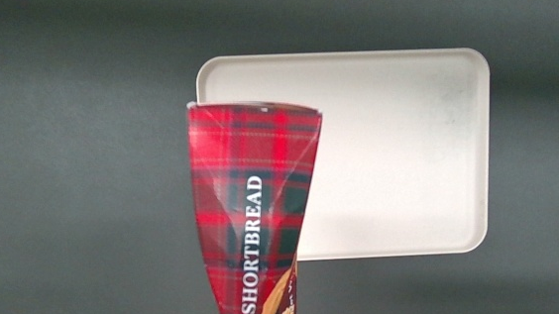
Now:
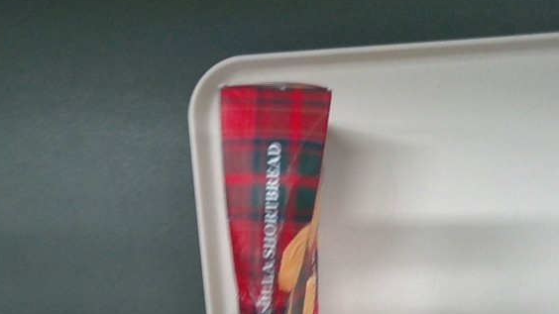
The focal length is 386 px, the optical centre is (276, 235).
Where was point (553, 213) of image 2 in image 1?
[370, 136]
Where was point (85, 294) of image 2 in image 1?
[139, 174]
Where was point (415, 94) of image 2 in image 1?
[303, 77]
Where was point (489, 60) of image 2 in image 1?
[337, 62]
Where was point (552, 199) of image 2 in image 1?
[370, 129]
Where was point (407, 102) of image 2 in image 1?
[300, 81]
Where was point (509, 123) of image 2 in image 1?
[348, 92]
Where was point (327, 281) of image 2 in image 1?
hidden
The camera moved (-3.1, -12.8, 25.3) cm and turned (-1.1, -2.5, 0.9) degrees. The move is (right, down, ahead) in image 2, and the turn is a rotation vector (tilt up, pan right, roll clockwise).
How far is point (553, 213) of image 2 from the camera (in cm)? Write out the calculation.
Same point in image 1: (370, 136)
Lens distortion: small
Without the rotation = (370, 136) rotated by (1.1, 2.5, -0.9) degrees = (387, 125)
Disparity in x = 387 − 553 = -166 px
Pixels from centre = 387 − 276 = 111 px
Depth = (focal length × move right − pixels from centre × move ahead) / disparity = (386 × (-3.1) − 111 × 25.3) / (-166) = (-1196.6 − 2808.3) / (-166) = -4004.9 / (-166) = 24.1 cm
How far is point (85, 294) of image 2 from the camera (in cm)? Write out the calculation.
Same point in image 1: (139, 174)
Lens distortion: small
Without the rotation = (139, 174) rotated by (1.1, 2.5, -0.9) degrees = (156, 169)
Disparity in y = 169 − 294 = -125 px
Pixels from centre = 169 − 235 = -66 px
Depth = (focal length × move down − pixels from centre × move ahead) / disparity = (386 × (-12.8) − (-66) × 25.3) / (-125) = (-4940.8 − (-1669.8)) / (-125) = -3271 / (-125) = 26.2 cm
